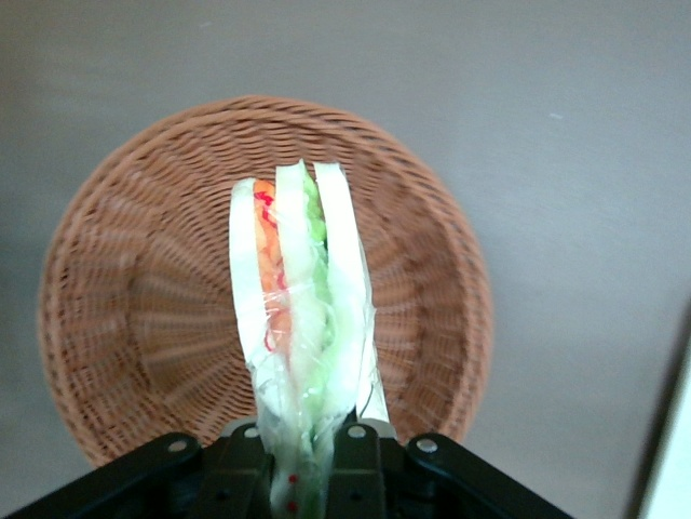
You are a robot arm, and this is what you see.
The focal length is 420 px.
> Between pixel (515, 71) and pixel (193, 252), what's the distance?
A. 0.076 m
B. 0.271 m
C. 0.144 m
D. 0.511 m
B
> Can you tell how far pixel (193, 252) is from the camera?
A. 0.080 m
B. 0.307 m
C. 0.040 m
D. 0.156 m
B
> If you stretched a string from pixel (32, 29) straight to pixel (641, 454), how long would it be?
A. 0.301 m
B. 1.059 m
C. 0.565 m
C
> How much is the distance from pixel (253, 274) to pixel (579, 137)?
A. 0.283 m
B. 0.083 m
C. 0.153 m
A
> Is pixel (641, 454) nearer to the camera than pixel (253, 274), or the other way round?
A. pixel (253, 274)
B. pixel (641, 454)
A
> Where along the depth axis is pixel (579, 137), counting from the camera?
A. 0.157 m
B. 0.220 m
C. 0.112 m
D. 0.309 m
D
